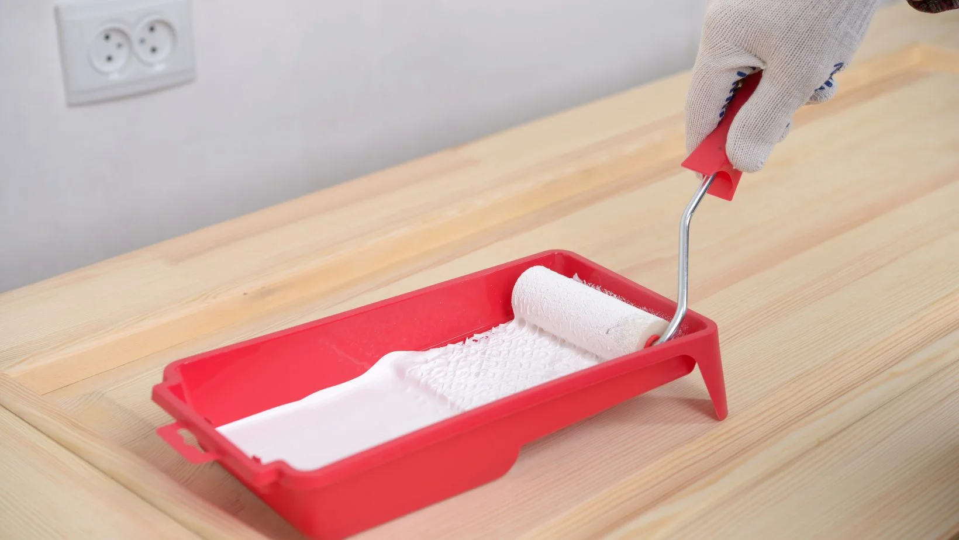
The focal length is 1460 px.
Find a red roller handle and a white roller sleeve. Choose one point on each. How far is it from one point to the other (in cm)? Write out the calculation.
Red roller handle: at (717, 146), depth ≈ 98.7 cm
White roller sleeve: at (583, 315), depth ≈ 97.2 cm
Offset across the image ≈ 14.6 cm
Depth offset = 98.7 − 97.2 = 1.5 cm
Distance = √(offset across the image² + depth offset²) = √(14.6² + 1.5²) = 14.7 cm
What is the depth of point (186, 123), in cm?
125.9
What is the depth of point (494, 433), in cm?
88.3
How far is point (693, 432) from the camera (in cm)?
95.9
